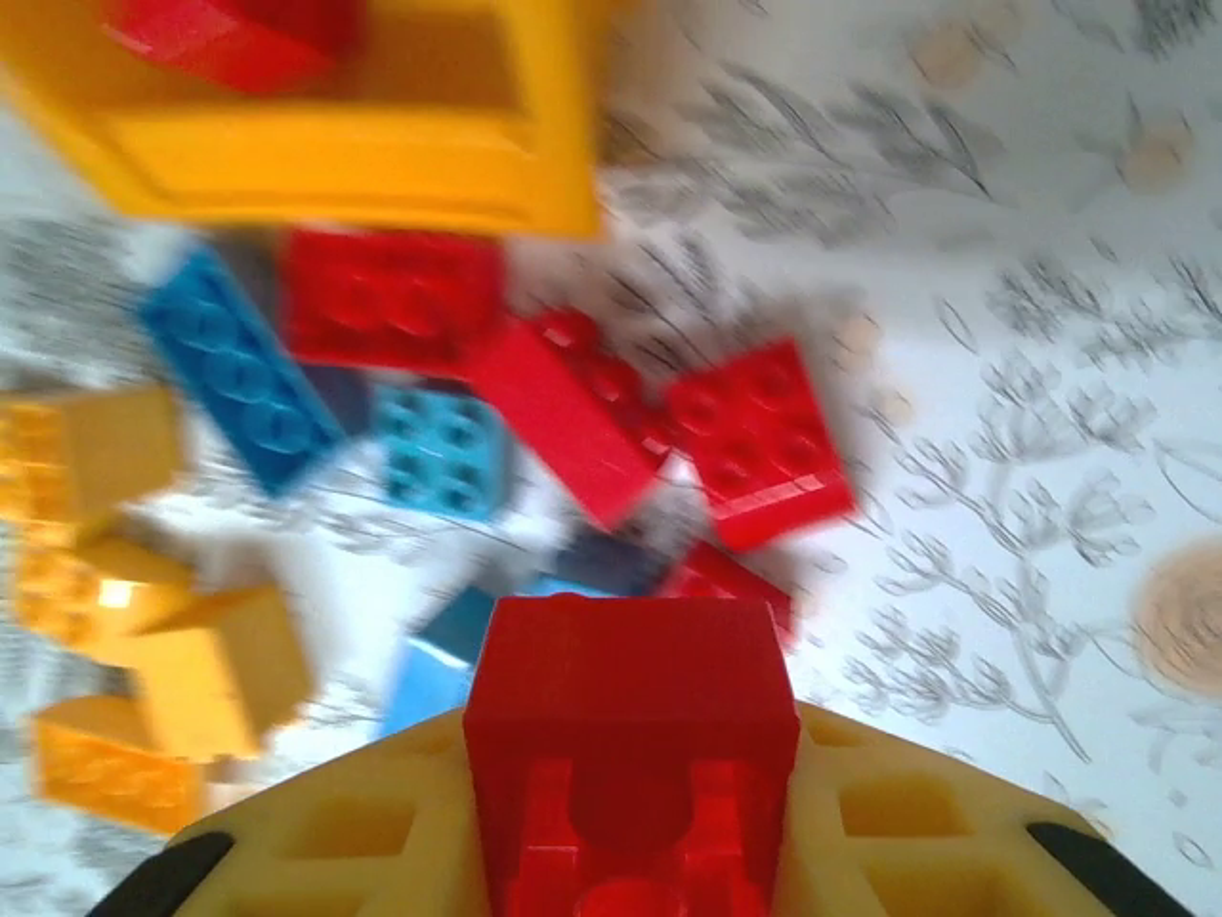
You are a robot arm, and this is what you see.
the red lego at pixel (753, 434) width, estimated: 29 mm
the blue brick at pixel (222, 352) actual length: 59 mm
the red lego at pixel (753, 434) tip-to-tip length: 41 mm
the blue brick at pixel (222, 352) observed depth: 193 mm
the red lego at pixel (753, 434) z distance from camera: 163 mm
estimated 3D distance, the blue brick at pixel (222, 352) to the red lego at pixel (753, 434): 137 mm
